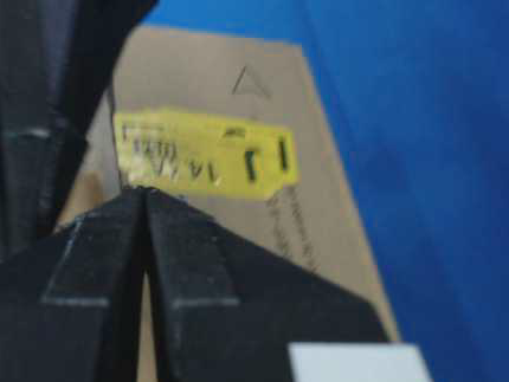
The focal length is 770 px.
### Let me know the depth of the yellow sticker. Report lengths in meters. Roughly is fine.
0.25

### how long the yellow sticker is, in meters? Roughly is fine.
0.06

